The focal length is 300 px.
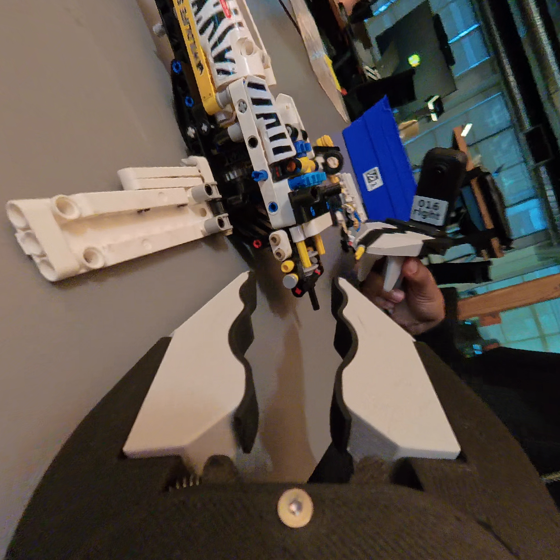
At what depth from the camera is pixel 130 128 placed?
15.0 cm

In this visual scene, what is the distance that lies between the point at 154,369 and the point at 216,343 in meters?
0.02

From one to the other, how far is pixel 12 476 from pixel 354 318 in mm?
102

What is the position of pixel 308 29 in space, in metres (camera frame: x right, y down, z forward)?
(0.067, -0.527, 0.690)

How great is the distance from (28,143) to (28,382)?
7.8cm

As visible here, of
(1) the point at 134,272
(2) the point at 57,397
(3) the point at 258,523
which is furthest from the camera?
(1) the point at 134,272

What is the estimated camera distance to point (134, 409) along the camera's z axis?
0.07 meters

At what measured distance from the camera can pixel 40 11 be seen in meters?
0.13

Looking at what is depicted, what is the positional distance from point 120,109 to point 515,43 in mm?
7455

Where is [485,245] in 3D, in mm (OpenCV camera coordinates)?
(1192, -184, 1651)

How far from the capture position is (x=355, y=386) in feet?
0.24

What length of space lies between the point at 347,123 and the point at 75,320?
0.82 metres

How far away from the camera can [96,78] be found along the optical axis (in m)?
0.14

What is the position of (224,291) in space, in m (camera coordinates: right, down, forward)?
(-0.021, 0.006, 0.119)

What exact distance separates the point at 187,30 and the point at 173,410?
174mm

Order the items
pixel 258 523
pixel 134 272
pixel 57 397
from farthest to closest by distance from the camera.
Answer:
pixel 134 272
pixel 57 397
pixel 258 523

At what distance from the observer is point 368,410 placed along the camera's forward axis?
0.220ft

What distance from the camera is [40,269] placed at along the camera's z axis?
94mm

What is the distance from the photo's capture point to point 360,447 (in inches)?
2.61

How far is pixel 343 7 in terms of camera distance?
2342mm

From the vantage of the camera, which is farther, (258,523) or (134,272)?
(134,272)

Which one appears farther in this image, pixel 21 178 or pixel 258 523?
pixel 21 178

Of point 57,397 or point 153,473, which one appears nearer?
point 153,473
